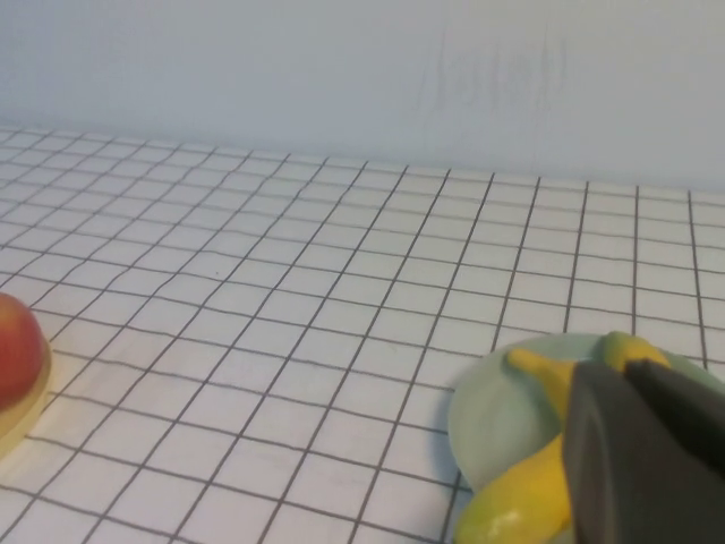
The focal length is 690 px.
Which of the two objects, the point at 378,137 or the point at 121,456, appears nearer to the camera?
the point at 121,456

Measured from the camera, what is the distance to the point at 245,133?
0.848 m

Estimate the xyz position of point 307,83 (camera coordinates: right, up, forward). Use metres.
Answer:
(-0.060, 0.230, 0.779)

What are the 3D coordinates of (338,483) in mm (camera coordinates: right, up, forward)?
(-14, -122, 429)

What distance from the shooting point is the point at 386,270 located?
630mm

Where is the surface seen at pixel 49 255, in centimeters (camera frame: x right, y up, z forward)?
(-31.1, 3.1, 69.2)

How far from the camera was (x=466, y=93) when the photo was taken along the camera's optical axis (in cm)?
71.9

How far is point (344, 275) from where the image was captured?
62.7 centimetres

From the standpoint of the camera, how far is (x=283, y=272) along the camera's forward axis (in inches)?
25.14

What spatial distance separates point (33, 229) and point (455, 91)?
0.472 m

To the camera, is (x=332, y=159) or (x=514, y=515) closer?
(x=514, y=515)

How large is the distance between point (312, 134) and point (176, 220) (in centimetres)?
19.4

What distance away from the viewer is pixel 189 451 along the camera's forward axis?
1.502ft

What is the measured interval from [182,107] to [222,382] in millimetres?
467

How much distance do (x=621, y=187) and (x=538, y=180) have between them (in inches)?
3.34

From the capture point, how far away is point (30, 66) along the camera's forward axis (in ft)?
2.956

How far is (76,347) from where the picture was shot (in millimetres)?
564

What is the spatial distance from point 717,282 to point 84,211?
639 mm

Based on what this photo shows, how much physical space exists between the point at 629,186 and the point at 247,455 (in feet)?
1.632

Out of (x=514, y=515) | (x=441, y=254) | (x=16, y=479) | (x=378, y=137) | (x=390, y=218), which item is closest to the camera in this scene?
(x=514, y=515)

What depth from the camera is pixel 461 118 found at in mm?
737

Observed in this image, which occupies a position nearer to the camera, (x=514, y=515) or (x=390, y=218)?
(x=514, y=515)

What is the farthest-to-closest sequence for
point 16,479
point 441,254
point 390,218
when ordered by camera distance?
1. point 390,218
2. point 441,254
3. point 16,479
